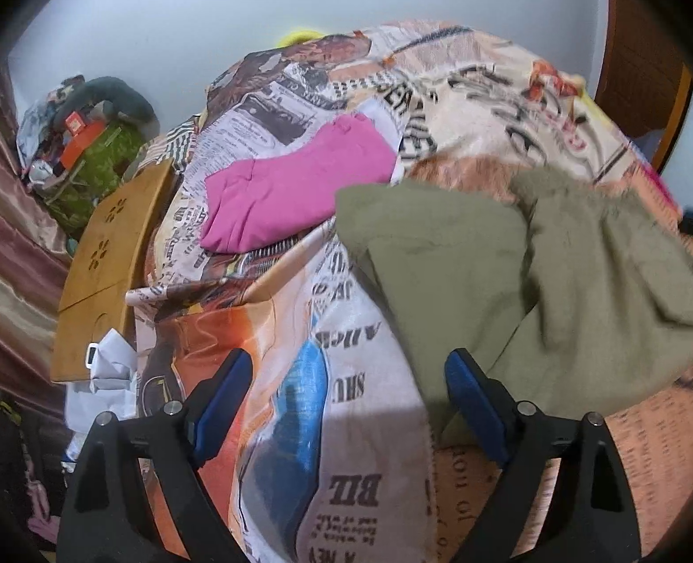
Which one is less deep in the scene, pixel (167, 116) or pixel (480, 443)? Format: JSON Answer: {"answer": "pixel (480, 443)"}
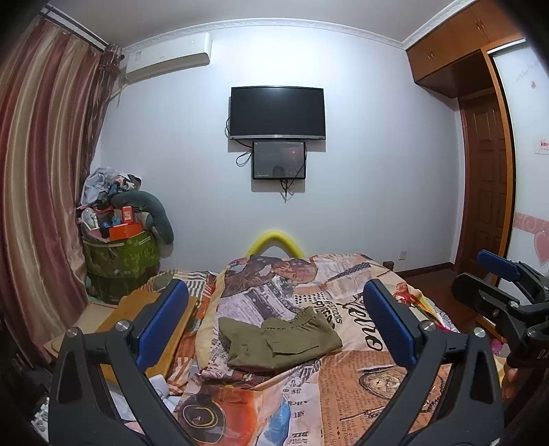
Which one is less deep in the scene, pixel (149, 77) or pixel (360, 323)? Format: JSON Answer: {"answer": "pixel (360, 323)"}
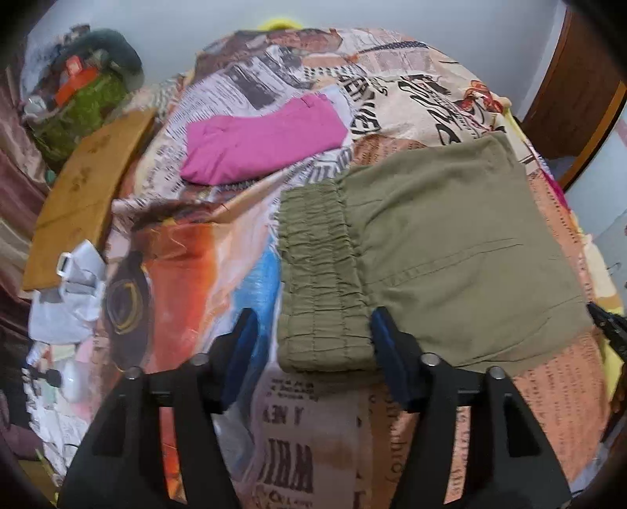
Which one is less deep in the scene, pixel (511, 159) or pixel (334, 211)? Format: JSON Answer: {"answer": "pixel (334, 211)"}
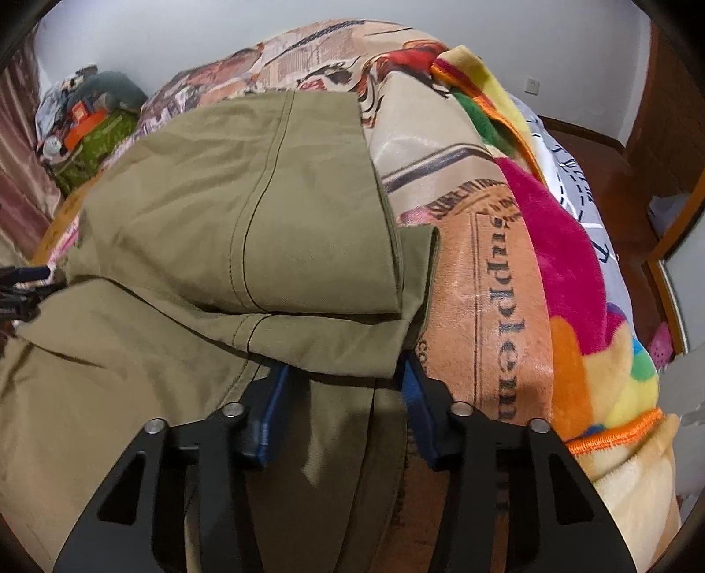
Which one is less deep in the scene, pixel (189, 255) or pixel (511, 385)? Format: JSON Answer: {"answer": "pixel (511, 385)"}
